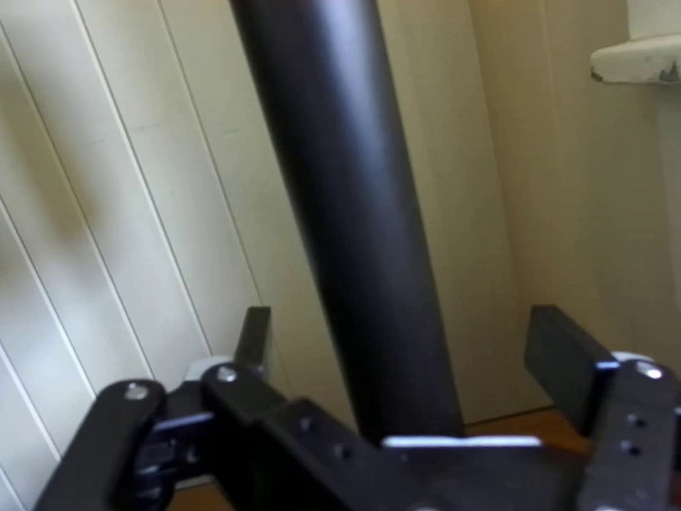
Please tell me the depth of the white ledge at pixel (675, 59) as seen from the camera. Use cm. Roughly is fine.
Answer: 24
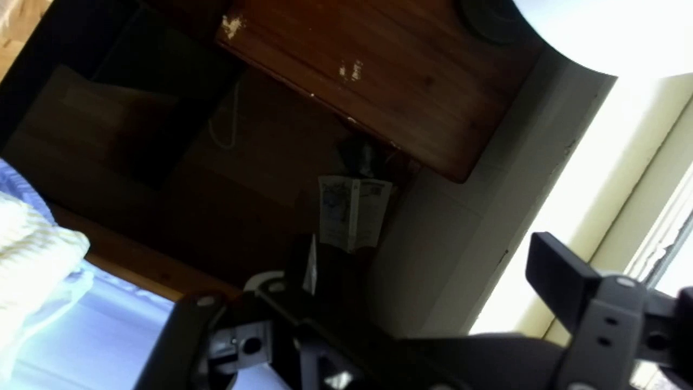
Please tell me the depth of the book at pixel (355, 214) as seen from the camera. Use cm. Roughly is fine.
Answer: 110
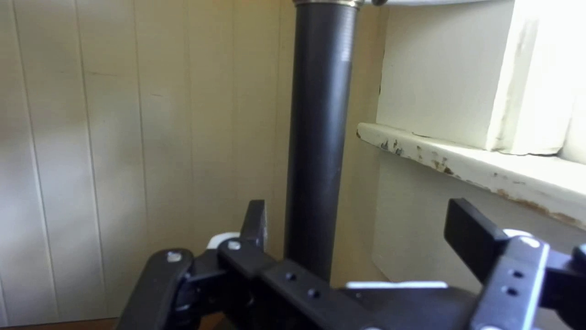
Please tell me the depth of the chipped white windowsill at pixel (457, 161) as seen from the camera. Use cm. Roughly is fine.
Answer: 23
